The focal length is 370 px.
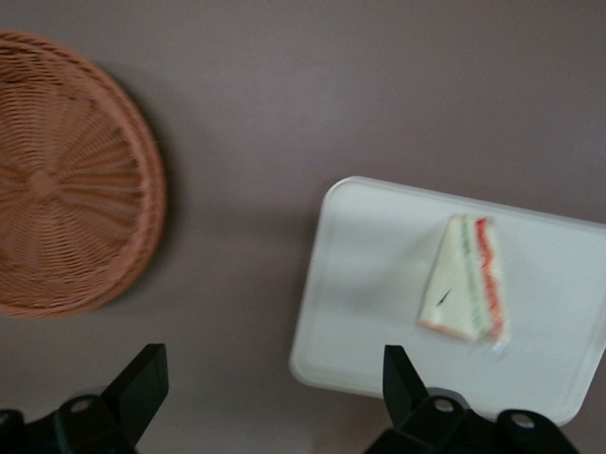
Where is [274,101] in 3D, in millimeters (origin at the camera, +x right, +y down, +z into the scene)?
(-34, -142, 400)

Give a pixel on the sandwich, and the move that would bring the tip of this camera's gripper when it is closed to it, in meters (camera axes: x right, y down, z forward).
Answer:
(466, 276), offset (0.198, -0.001, 0.260)

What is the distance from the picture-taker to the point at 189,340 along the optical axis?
46.5cm

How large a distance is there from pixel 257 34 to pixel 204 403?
1.495 ft

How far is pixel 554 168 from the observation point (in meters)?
0.412

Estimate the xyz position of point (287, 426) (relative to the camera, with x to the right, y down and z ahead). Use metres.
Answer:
(-0.025, 0.262, 0.492)

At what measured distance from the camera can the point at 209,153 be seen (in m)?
0.413

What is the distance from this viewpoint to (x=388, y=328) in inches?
17.98

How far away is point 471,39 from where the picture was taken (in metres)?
0.384

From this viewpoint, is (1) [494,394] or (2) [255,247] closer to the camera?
(2) [255,247]

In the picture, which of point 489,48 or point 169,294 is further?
point 169,294

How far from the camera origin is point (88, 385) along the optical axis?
1.578 feet

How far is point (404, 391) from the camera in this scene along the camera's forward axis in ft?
0.377

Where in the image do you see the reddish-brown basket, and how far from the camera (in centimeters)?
(66,181), 40.9 centimeters

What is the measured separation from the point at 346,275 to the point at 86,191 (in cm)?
31.3

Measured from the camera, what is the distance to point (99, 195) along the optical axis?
0.413 metres

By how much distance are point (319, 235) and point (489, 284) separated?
0.198 metres

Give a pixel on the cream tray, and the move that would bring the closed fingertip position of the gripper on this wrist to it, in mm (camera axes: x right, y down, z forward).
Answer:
(360, 285), offset (78, 12, 281)

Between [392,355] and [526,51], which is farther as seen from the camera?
[526,51]

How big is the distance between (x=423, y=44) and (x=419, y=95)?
5.0 cm
